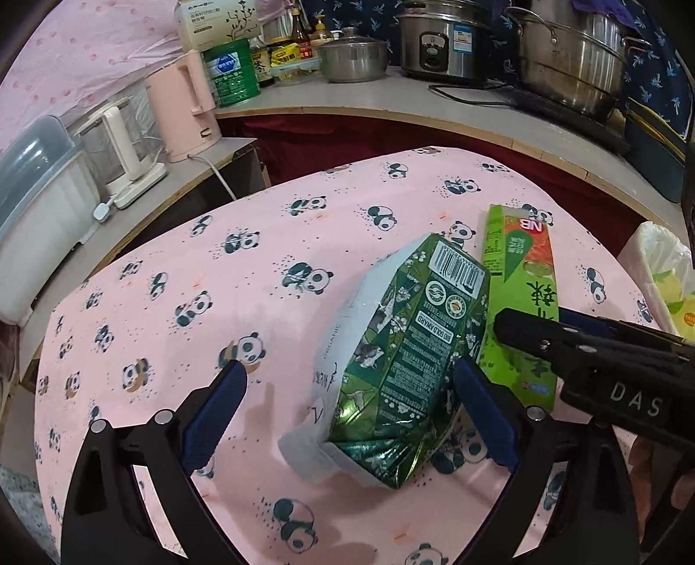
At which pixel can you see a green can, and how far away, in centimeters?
(232, 73), 47.3 centimeters

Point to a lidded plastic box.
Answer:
(32, 195)

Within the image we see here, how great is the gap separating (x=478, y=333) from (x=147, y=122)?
86.8cm

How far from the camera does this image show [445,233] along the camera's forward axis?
20.4 cm

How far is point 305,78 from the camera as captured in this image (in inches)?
22.91

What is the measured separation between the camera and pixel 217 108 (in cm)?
56.0

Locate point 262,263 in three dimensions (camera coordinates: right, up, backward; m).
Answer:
(-0.068, 0.016, -0.207)

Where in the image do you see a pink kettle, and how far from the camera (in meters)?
(183, 108), 0.403 meters

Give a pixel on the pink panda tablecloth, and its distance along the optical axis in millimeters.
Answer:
(242, 277), 200 millimeters

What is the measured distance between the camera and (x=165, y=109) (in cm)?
38.9

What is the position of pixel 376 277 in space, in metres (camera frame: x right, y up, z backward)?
(0.014, 0.002, -0.125)

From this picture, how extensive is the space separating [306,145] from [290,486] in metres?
0.59

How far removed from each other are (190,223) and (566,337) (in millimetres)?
333

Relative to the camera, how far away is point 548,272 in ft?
0.47

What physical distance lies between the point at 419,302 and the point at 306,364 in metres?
0.08

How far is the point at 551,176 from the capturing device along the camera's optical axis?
27.5 cm

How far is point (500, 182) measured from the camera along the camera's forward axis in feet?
0.78

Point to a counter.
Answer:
(391,99)

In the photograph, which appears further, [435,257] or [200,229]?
[200,229]

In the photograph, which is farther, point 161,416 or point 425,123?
point 425,123

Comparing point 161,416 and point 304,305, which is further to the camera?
point 304,305

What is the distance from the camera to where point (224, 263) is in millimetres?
213

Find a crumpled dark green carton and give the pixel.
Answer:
(404, 361)
